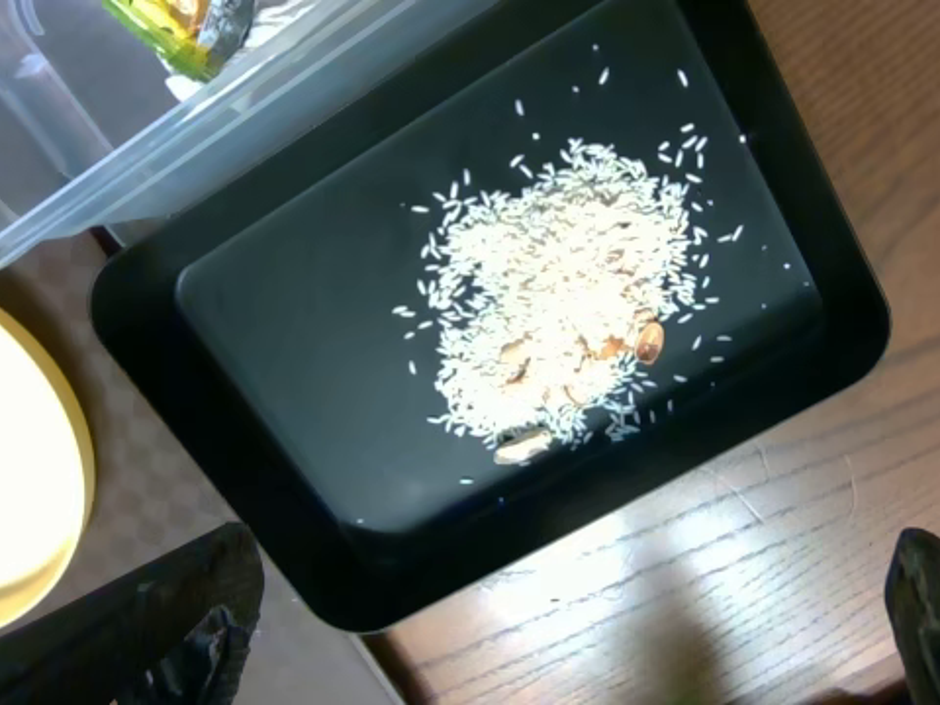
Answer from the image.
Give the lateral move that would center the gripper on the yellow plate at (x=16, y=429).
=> About 257 mm to the left, I think.
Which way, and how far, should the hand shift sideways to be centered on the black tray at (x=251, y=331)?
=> 142 mm to the left, roughly.
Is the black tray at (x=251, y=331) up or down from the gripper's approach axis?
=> The gripper should go down.
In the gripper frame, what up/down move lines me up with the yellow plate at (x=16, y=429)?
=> It's 84 mm down.
